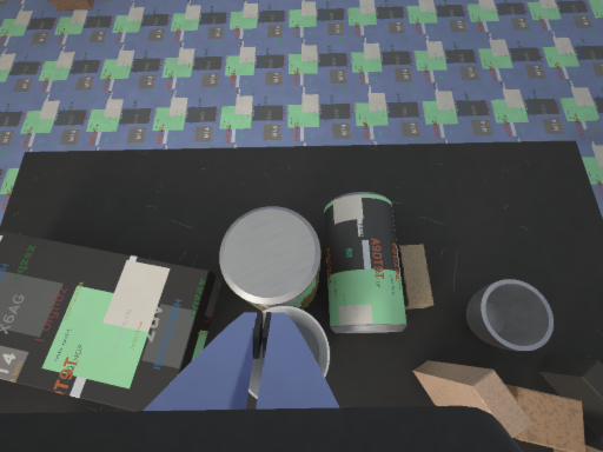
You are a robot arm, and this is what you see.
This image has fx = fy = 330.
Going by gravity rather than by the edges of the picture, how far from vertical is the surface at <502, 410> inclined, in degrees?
around 90 deg
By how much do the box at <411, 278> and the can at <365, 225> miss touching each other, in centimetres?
around 0.5cm
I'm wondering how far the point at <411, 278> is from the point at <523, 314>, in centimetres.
around 10.4cm
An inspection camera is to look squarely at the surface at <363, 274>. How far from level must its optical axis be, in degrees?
around 80 deg
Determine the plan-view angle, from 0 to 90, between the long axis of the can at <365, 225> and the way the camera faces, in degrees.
around 4 deg
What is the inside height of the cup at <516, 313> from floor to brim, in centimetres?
around 4.9cm
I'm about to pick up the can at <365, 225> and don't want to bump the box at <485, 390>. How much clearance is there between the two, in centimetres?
around 3.7cm
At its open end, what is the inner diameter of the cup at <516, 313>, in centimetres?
around 5.0cm
